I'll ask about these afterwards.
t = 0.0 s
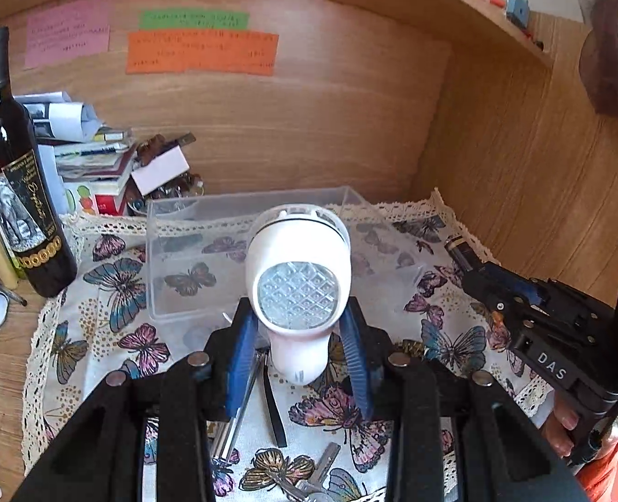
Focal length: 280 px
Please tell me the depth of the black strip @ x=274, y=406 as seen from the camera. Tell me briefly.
Estimated at 7.9 in.

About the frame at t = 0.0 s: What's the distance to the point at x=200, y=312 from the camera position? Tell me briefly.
7.0 in or so.

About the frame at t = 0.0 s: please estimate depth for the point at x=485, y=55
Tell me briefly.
The depth is 12.2 in.

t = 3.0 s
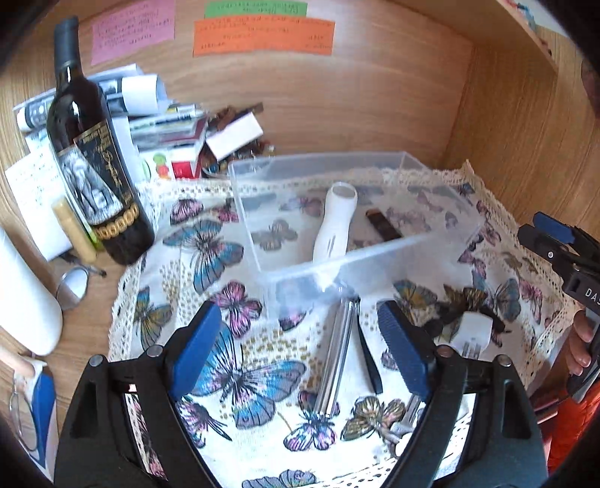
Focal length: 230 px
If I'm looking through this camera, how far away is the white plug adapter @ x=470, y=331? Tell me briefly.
Close to 6.2 in.

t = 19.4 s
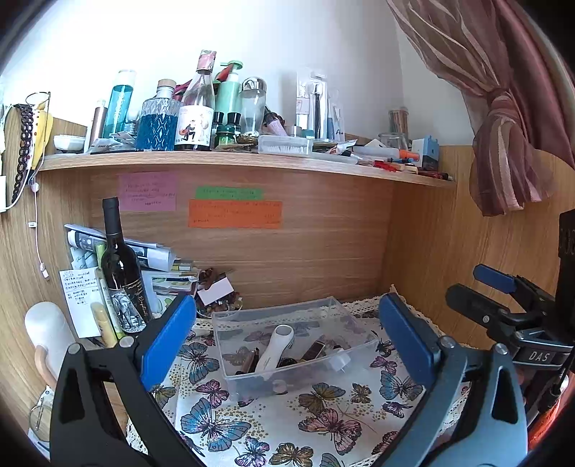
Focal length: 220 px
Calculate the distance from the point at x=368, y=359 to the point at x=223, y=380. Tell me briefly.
approx 10.5 in

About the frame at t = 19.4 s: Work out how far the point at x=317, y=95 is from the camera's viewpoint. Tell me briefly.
Around 16.0 in.

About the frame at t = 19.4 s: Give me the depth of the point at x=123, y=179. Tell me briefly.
The point at x=123, y=179 sits about 14.8 in away.

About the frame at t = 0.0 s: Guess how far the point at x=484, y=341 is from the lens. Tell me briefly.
Somewhere near 10.5 in.

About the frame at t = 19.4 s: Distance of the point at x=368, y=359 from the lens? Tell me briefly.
I'd estimate 13.8 in.

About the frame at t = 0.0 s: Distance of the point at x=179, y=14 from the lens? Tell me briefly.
It's about 9.2 in away.

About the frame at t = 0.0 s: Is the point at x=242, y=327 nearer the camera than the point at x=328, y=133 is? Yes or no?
yes

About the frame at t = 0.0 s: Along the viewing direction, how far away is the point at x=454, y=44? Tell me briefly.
Maybe 13.9 in.

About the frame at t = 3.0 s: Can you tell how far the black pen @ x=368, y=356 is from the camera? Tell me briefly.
That's 6.6 in.

